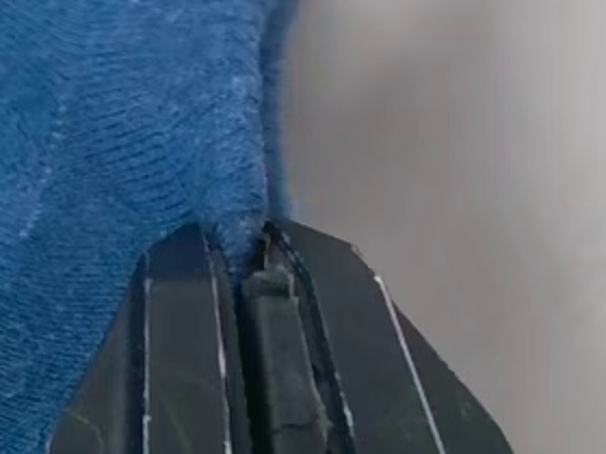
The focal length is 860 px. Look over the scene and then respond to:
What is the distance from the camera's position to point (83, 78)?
4.18 inches

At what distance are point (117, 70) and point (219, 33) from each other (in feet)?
0.05

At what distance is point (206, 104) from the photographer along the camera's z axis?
0.10 metres

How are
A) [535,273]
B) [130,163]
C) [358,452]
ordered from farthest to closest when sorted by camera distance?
[535,273] → [130,163] → [358,452]

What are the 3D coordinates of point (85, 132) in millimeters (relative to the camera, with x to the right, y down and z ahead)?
(-27, -12, 104)

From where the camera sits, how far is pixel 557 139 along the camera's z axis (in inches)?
5.44

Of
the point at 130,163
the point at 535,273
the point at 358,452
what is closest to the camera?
the point at 358,452

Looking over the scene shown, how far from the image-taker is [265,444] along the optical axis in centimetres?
6.6

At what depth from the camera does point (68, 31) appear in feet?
0.36

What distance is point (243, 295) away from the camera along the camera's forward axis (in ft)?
0.26

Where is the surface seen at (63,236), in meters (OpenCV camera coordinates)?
(-0.029, 0.001, 0.102)

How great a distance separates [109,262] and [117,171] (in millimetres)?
11

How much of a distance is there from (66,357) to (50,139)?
1.10 inches

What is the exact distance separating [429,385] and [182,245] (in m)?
0.03

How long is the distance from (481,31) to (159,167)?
6.7 cm

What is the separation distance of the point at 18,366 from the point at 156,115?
3.5 cm

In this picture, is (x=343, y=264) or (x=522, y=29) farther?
(x=522, y=29)

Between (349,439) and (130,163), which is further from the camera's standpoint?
(130,163)

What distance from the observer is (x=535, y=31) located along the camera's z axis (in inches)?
5.59

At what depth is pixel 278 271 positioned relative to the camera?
8.0 centimetres

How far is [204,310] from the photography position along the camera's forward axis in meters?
0.07

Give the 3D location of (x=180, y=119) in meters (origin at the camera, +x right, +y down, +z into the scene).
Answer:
(-0.014, -0.012, 0.098)

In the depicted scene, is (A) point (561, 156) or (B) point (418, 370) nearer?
(B) point (418, 370)
